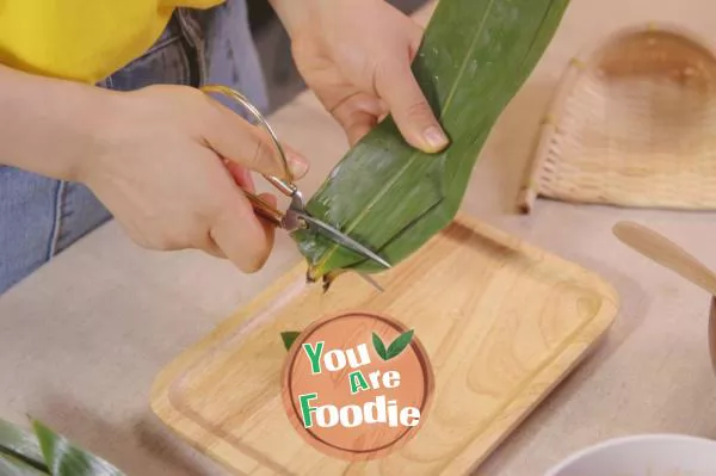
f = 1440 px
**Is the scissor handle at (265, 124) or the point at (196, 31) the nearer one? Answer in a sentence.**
The scissor handle at (265, 124) sits closer.

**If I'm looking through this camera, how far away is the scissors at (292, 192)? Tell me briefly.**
707 millimetres, roughly.

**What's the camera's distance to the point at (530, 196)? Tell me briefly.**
Close to 847 millimetres.

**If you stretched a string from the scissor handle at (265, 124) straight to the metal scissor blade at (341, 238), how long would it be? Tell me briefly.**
Around 67 millimetres.

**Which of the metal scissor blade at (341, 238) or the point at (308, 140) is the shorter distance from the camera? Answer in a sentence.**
That would be the metal scissor blade at (341, 238).

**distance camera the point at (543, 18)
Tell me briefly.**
About 694 millimetres.

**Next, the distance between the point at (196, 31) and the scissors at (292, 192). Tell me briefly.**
Straight line: 198 millimetres.

